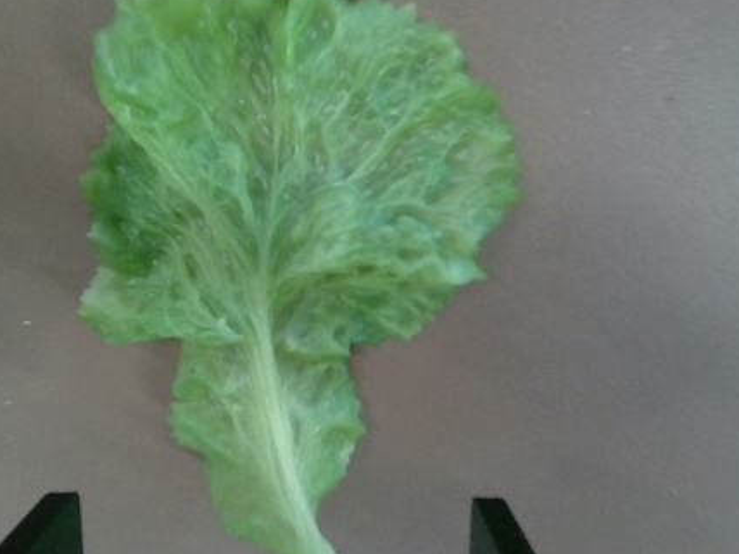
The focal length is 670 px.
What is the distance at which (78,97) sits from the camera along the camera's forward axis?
179 millimetres

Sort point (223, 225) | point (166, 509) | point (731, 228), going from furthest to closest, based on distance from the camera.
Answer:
point (166, 509)
point (731, 228)
point (223, 225)

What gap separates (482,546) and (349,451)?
82mm

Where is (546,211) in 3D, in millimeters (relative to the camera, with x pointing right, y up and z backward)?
(50, 19, -194)

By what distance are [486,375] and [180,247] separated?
0.10 metres

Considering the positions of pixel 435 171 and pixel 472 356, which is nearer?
pixel 435 171

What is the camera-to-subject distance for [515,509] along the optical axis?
0.23m

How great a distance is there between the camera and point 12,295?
202mm

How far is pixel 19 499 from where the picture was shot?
23.2 cm

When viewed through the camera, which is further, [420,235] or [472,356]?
[472,356]

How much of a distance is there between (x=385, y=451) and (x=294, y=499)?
0.04m

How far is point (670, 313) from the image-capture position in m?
0.21

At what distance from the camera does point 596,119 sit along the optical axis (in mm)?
184

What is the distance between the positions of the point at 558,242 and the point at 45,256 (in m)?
0.15

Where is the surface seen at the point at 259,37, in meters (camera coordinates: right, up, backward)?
(-0.028, 0.061, -0.168)

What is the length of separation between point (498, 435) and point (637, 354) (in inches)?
2.00

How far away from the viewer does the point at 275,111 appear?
0.17m

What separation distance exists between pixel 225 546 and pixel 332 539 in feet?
0.13

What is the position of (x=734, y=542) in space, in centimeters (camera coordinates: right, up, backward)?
(12.8, -9.3, -24.2)

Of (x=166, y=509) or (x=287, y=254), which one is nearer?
(x=287, y=254)

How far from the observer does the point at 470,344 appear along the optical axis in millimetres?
210

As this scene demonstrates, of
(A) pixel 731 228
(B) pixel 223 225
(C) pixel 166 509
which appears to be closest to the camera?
(B) pixel 223 225

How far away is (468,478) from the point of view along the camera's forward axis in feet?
0.75
